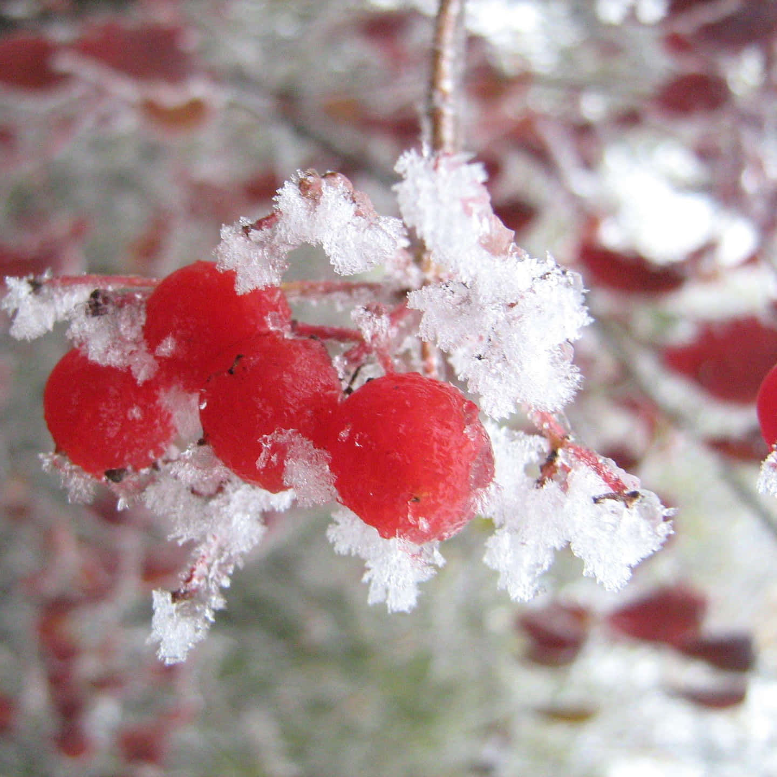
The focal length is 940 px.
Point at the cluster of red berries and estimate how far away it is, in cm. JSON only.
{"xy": [271, 399], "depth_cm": 5.0}
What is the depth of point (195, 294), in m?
0.054
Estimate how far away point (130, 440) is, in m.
0.056
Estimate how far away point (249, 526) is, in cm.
5.9
